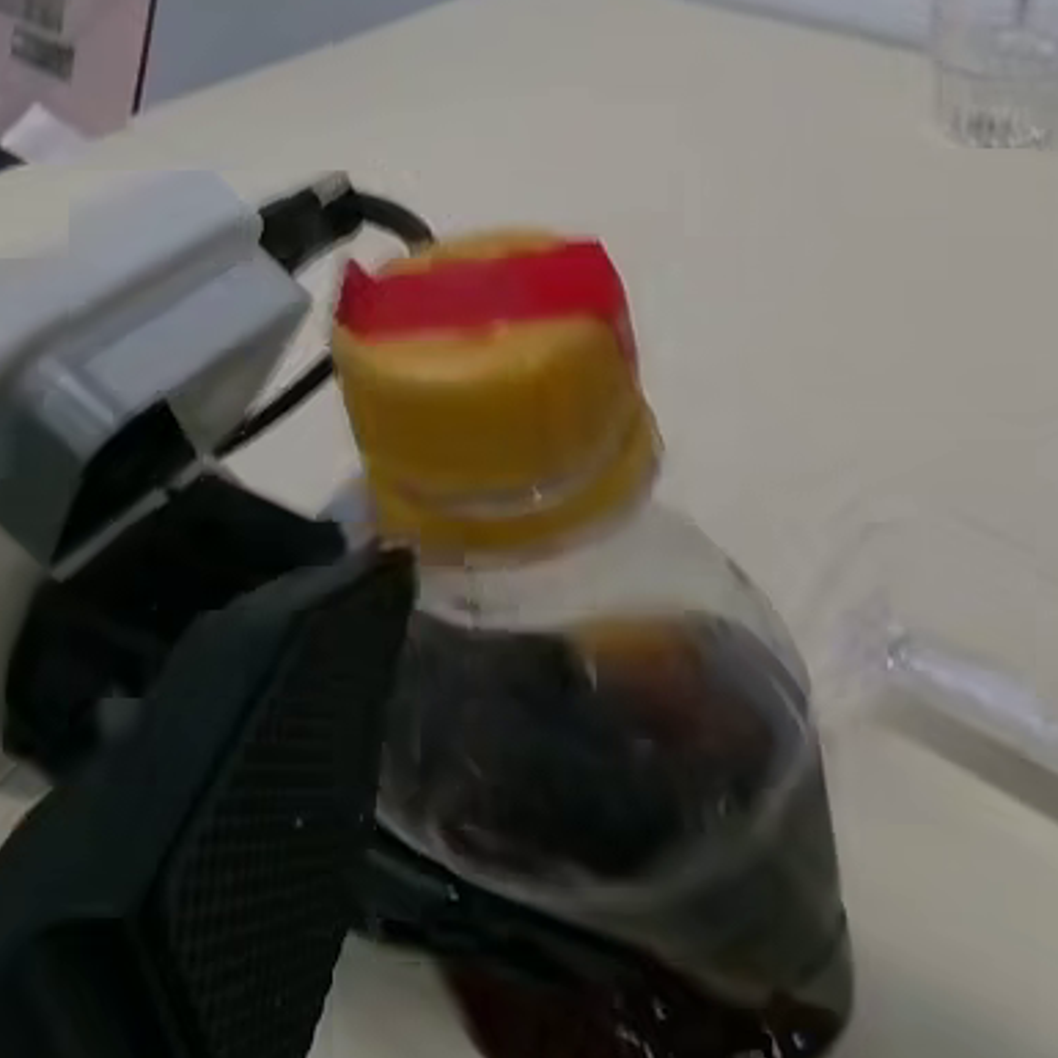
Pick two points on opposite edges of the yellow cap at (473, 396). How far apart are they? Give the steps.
Physical span ≈ 2.9 cm
Edge pixels: (353, 427), (633, 357)
Span in the image = √((633 − 353)² + (427 − 357)²) = 289 px
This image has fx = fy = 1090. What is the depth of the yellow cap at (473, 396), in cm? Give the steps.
Depth = focal length × physical span ÷ span in the image = 1090 × 2.9 ÷ 289 = 10.9 cm
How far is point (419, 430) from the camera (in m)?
0.103
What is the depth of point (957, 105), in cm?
58.5
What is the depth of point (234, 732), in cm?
6.7
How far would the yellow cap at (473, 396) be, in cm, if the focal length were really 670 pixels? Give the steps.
Depth = focal length × physical span ÷ span in the image = 670 × 2.9 ÷ 289 = 6.7 cm
